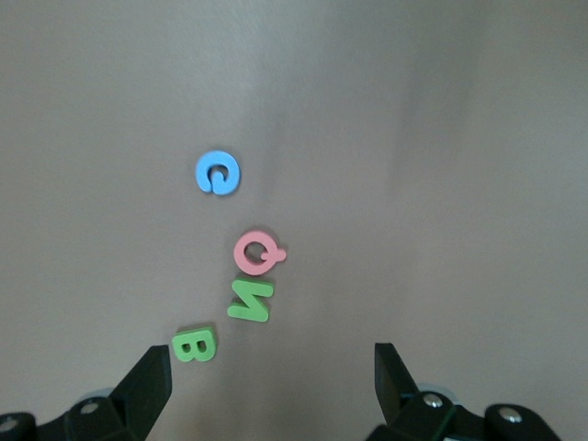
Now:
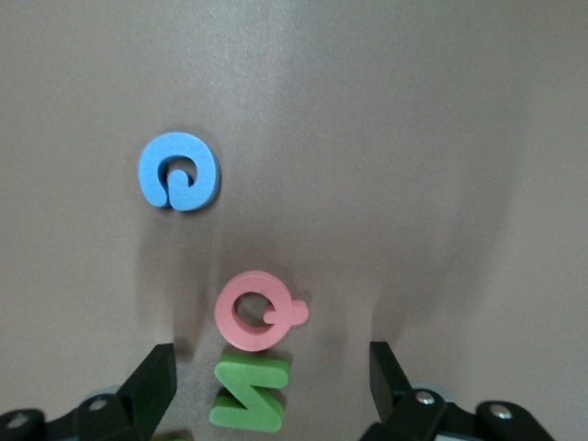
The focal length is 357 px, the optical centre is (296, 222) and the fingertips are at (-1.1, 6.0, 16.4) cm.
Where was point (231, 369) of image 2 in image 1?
[241, 284]
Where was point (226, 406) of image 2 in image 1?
[237, 305]
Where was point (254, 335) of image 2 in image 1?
[255, 266]
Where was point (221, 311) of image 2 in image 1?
[237, 252]
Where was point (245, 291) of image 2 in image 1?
[251, 241]
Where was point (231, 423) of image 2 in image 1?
[239, 315]
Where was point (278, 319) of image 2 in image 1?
[269, 257]
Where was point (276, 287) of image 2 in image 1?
[268, 240]
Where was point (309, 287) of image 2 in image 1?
[287, 241]
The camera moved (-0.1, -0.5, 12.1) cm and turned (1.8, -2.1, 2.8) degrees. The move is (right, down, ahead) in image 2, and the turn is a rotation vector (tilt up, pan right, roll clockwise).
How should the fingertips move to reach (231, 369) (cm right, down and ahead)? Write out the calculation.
Match in image 1: (241, 284)
Lens distortion: small
Corrected for the turn = (241, 284) rotated by (-1.8, 2.1, -2.8) degrees = (257, 298)
Disparity in y = 298 − 369 = -71 px
Pixels from centre = 298 − 222 = 76 px
Depth = (focal length × move down − pixels from centre × move ahead) / disparity = (357 × (-0.5) − 76 × 12.1) / (-71) = (-178.5 − 919.6) / (-71) = -1098.1 / (-71) = 15.5 cm
Right of the camera = (x − centre x) × depth / focal length = (231 − 296) × 15.5 / 357 = -2.8 cm
Down from the camera = (y − centre y) × depth / focal length = (369 − 222) × 15.5 / 357 = 6.4 cm
Offset = (right, down, depth) − fingertips = (-2.8, 6.4, 15.5) − (-1.1, 6.0, 16.4) = (-1.7, 0.4, -0.9) cm
Is that point where the fingertips would close? yes
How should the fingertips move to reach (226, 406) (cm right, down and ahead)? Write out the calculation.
Match in image 1: (237, 305)
Lens distortion: small
Corrected for the turn = (237, 305) rotated by (-1.8, 2.1, -2.8) degrees = (254, 319)
Disparity in y = 319 − 406 = -87 px
Pixels from centre = 319 − 222 = 97 px
Depth = (focal length × move down − pixels from centre × move ahead) / disparity = (357 × (-0.5) − 97 × 12.1) / (-87) = (-178.5 − 1173.7) / (-87) = -1352.2 / (-87) = 15.5 cm
Right of the camera = (x − centre x) × depth / focal length = (226 − 296) × 15.5 / 357 = -3.0 cm
Down from the camera = (y − centre y) × depth / focal length = (406 − 222) × 15.5 / 357 = 8.0 cm
Offset = (right, down, depth) − fingertips = (-3.0, 8.0, 15.5) − (-1.1, 6.0, 16.4) = (-1.9, 2.0, -0.9) cm
Is that point where the fingertips would close? no
